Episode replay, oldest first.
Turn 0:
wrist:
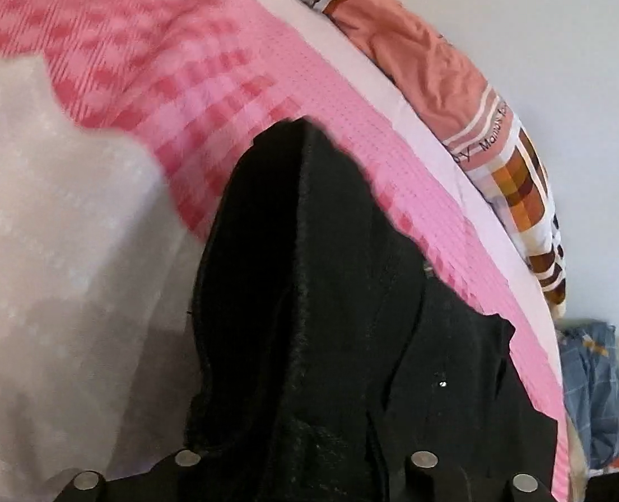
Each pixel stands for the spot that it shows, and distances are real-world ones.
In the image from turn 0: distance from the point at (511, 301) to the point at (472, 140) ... 24.3 cm
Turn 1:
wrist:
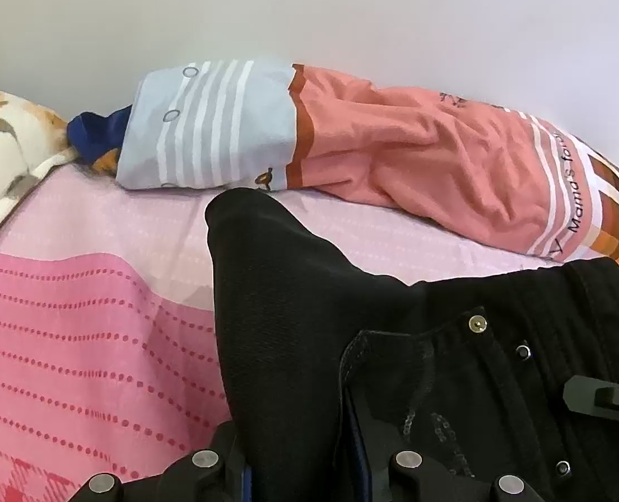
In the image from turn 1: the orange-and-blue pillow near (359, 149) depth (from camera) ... 28.3 cm
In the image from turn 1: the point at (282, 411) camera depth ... 8.3 cm
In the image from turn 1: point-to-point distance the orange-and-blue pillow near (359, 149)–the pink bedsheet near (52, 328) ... 25.9 cm
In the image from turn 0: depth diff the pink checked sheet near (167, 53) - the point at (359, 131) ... -14.5 cm
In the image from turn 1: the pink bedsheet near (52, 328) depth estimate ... 14.0 cm
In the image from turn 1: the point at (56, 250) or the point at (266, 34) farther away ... the point at (266, 34)
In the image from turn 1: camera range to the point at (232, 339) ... 9.1 cm
